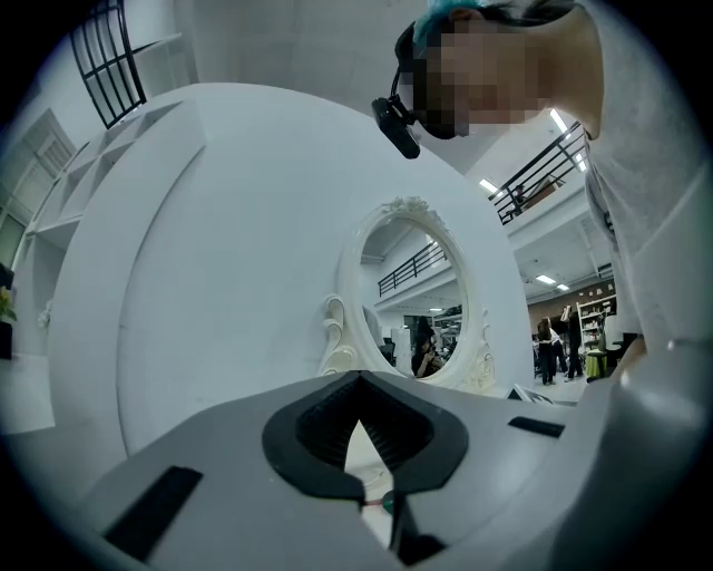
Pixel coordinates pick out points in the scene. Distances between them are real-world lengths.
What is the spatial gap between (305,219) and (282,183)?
16.6 centimetres

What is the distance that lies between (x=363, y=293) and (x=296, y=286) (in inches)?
7.64

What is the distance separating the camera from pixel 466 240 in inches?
27.10

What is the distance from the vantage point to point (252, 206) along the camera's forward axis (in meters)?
0.439

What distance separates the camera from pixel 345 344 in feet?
1.345

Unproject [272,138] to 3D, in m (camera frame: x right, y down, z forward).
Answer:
(-0.343, -0.604, 0.514)

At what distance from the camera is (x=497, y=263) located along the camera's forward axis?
785 mm

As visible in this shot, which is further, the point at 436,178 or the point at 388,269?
the point at 436,178

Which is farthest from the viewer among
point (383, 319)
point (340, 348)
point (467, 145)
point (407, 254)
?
point (467, 145)

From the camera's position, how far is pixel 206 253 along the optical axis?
37.6cm

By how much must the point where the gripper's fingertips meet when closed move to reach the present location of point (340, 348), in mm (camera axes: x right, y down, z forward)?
(-48, 102, 294)

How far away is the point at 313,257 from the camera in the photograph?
461 mm

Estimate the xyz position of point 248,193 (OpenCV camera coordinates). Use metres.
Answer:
(-0.342, -0.296, 0.443)

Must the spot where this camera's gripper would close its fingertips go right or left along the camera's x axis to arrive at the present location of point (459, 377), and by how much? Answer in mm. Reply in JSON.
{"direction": "right", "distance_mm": 361}

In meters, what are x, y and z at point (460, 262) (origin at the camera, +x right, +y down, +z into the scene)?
(0.434, -0.099, 0.632)

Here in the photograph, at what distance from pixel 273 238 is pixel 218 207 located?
0.723 ft

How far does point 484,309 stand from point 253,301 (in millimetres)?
861

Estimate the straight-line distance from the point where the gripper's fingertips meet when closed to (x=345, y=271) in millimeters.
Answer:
359

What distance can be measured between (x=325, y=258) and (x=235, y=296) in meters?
0.264

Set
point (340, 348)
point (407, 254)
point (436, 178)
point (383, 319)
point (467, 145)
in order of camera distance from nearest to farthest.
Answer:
point (340, 348) < point (383, 319) < point (407, 254) < point (436, 178) < point (467, 145)

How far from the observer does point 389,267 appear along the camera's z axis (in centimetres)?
56.8

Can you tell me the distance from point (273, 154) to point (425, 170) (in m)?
0.709

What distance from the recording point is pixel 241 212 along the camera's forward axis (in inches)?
16.80

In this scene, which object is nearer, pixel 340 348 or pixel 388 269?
pixel 340 348

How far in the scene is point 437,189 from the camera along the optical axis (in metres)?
0.713

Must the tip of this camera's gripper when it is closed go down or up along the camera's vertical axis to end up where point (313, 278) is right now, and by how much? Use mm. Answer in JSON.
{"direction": "up", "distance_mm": 75}

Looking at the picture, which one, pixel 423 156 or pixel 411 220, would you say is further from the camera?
pixel 423 156
